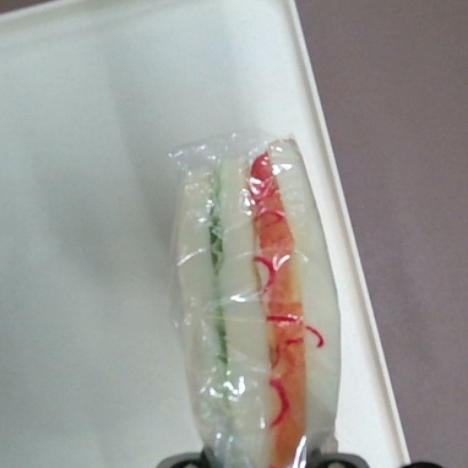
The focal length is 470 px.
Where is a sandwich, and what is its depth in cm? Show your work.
Location: (251, 328)
Edges: (187, 357), (339, 332)
Size in pixels = sqrt((339 - 187)**2 + (357 - 332)**2) = 154 px
True size ~ 4.4 cm
Depth = focal length * true size / size in pixels = 470 * 4.4 / 154 = 13.4 cm
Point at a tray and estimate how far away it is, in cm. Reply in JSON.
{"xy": [47, 218], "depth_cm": 27.0}
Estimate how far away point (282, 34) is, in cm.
26.6
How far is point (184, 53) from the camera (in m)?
0.265
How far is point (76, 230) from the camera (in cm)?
27.1
